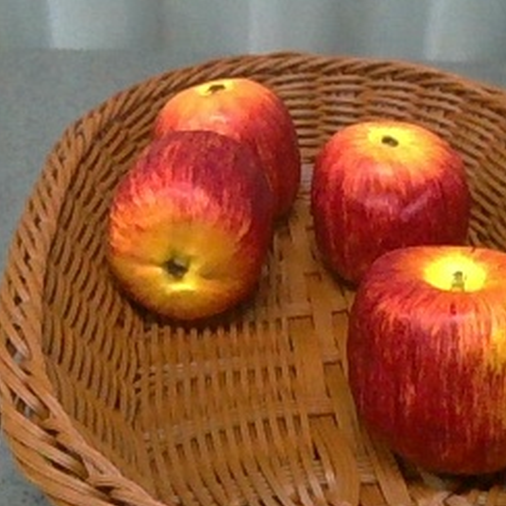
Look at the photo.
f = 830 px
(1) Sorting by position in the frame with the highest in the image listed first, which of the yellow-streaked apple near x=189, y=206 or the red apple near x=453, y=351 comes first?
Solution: the yellow-streaked apple
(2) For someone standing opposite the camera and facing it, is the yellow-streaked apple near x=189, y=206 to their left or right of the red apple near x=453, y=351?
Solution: right
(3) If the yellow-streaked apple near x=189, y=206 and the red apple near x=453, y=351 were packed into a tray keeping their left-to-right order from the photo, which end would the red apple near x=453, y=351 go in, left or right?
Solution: right
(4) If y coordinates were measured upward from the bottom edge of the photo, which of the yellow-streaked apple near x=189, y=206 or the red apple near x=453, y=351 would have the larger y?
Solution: the yellow-streaked apple
